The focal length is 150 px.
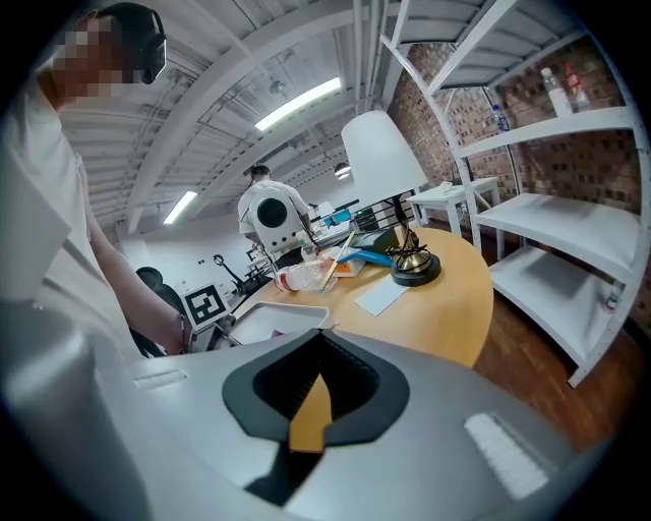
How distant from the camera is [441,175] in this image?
1730mm

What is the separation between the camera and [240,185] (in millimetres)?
3654

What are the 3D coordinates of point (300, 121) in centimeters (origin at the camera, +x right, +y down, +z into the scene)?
(-39.1, -238.8, 218.7)

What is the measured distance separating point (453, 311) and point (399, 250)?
0.196 m

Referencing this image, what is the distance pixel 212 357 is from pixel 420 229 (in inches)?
29.93

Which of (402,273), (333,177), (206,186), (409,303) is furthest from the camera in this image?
(333,177)

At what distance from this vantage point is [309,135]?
288.4 centimetres

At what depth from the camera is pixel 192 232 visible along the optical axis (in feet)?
11.028

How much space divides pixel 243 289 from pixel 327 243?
1617 mm

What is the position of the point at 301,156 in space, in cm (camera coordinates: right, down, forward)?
(-55.4, -263.8, 360.2)

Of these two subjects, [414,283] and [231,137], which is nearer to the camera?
[414,283]

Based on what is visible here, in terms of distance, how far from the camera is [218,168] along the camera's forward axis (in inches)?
101.15

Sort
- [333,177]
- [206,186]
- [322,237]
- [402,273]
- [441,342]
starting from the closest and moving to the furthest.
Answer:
[441,342]
[402,273]
[322,237]
[206,186]
[333,177]

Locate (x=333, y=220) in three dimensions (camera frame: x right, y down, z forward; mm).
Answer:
(144, -498, 2079)

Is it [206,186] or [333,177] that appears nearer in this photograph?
[206,186]

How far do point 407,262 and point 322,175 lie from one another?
4923 mm

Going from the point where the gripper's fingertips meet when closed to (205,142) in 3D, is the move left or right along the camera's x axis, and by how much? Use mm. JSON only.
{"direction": "left", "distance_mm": 1833}

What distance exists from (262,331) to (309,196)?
480.6 centimetres

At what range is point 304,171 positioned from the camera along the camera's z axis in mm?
4460

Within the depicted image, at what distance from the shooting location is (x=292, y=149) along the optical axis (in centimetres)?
308.2

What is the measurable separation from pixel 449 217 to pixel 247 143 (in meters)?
3.326

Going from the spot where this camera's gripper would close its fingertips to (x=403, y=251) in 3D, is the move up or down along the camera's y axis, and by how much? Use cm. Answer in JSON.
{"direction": "up", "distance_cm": 6.4}

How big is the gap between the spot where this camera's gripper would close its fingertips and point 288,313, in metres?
0.365

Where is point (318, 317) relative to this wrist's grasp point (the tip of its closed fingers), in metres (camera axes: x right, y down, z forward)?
(-0.002, 0.096, 0.249)

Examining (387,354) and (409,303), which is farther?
(409,303)

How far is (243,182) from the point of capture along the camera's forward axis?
3.582 m

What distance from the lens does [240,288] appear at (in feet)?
7.611
